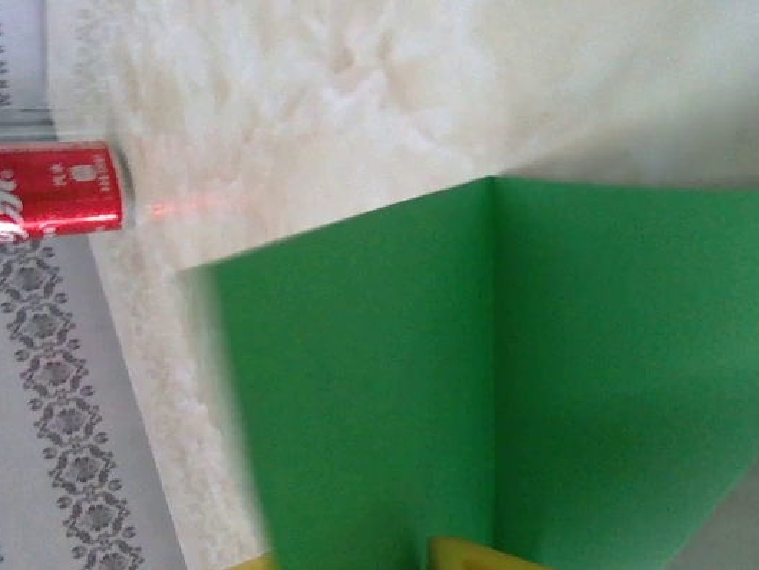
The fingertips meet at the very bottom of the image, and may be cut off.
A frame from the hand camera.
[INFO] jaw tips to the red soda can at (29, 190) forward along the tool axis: 315 millimeters.
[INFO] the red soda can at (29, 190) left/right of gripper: Left.
